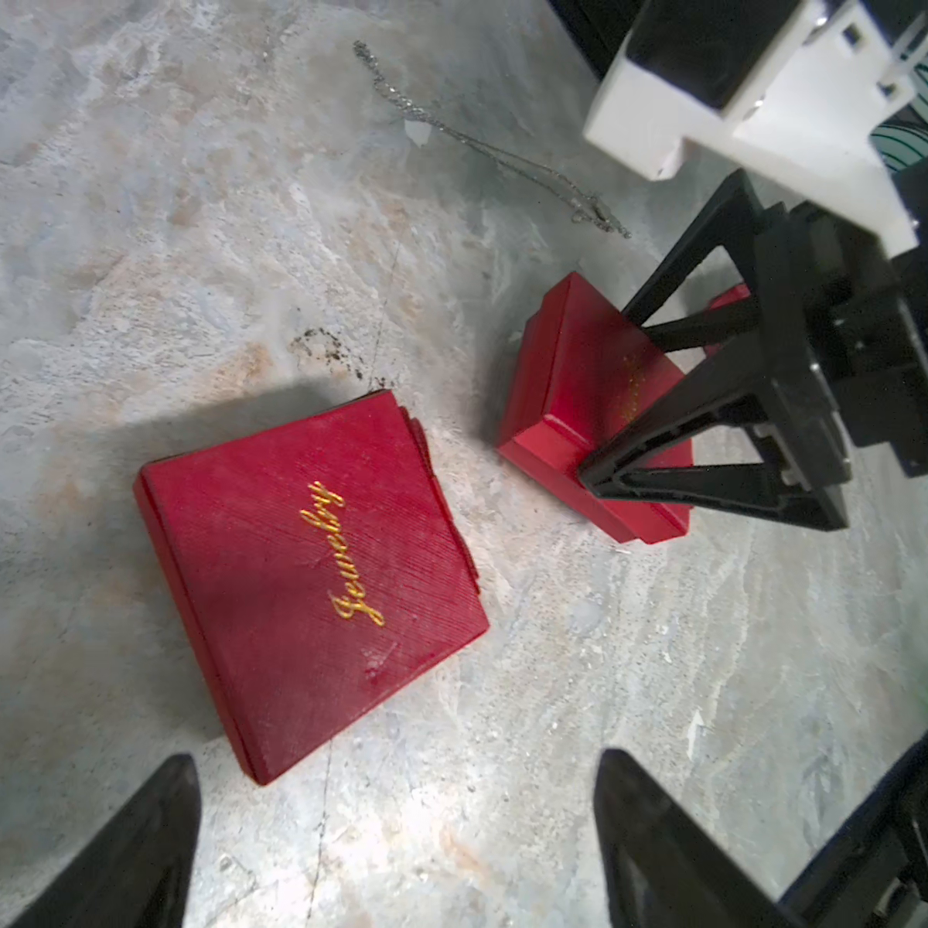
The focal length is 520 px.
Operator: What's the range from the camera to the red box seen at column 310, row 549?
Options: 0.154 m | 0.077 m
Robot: 0.154 m
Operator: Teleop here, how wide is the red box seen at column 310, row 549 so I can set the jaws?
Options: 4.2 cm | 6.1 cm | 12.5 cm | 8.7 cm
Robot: 8.7 cm
